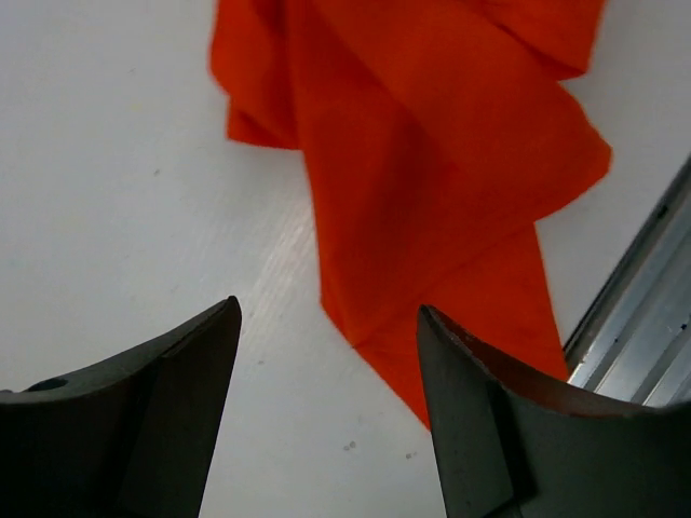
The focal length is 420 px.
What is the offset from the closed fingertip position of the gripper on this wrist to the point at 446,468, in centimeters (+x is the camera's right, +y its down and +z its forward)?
(3.2, 3.5, -4.3)

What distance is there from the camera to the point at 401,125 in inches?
8.83

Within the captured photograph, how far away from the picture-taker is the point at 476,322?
261 mm

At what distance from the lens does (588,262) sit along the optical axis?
25.1cm

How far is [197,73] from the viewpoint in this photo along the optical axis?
0.260m

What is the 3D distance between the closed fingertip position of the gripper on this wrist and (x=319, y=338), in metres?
0.134

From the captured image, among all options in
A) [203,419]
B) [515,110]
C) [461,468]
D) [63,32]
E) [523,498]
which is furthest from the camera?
[63,32]

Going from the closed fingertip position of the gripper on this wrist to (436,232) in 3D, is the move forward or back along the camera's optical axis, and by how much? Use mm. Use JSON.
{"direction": "forward", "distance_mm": 99}

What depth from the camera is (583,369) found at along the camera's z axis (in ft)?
0.855

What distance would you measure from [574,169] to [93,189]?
0.961ft

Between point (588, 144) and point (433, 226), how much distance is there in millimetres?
88

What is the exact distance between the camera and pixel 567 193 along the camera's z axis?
0.719 ft

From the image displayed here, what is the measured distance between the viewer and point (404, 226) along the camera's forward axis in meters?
0.247

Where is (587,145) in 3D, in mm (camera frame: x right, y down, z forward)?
(122, -58, 209)

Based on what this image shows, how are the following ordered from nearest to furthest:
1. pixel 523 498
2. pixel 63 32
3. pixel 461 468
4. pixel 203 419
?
pixel 523 498
pixel 461 468
pixel 203 419
pixel 63 32

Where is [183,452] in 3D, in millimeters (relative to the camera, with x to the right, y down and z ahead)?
(-38, 46, 100)

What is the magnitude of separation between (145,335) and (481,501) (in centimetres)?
26.9

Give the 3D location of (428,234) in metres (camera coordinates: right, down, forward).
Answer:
(0.050, -0.016, 0.249)

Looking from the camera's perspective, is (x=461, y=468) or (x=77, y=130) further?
(x=77, y=130)

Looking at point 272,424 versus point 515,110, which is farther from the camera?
point 272,424

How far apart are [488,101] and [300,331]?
0.576 ft

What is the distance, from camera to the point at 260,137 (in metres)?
0.251

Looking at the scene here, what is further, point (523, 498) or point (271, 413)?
point (271, 413)

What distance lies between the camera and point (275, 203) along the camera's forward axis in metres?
0.268

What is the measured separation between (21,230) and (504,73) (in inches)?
12.68

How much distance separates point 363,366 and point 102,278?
0.189m

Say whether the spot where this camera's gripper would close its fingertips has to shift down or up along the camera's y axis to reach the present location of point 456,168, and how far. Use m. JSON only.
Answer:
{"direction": "up", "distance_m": 0.068}
